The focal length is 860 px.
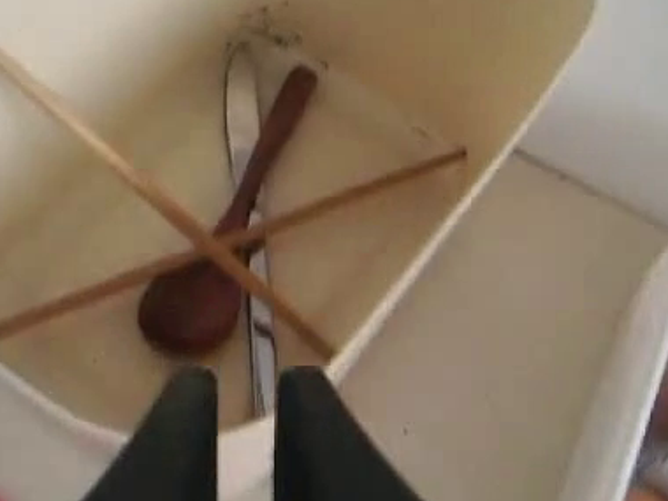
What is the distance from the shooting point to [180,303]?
0.365 metres

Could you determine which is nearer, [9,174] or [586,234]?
[9,174]

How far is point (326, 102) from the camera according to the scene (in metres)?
0.434

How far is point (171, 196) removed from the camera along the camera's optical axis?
1.311 ft

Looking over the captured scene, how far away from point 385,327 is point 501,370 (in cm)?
5.1

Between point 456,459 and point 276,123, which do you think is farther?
point 276,123

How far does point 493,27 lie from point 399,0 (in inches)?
1.90

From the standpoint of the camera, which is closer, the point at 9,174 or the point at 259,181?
the point at 9,174

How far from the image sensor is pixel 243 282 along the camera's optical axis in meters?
0.366

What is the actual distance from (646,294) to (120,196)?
0.229 m

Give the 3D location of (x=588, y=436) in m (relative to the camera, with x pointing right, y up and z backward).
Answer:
(0.098, -0.072, -0.358)

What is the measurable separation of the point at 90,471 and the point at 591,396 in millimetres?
208

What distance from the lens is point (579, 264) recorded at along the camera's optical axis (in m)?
0.410

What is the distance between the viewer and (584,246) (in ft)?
1.361

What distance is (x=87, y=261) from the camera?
380 mm

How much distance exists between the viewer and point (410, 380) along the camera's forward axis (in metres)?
0.377

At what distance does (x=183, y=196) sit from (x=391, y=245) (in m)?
0.099

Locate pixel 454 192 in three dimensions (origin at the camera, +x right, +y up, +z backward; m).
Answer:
(0.056, 0.027, -0.414)

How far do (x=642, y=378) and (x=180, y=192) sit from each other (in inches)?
8.24

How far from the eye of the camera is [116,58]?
0.368 meters

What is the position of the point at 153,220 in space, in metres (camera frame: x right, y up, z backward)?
(-0.083, 0.014, -0.392)
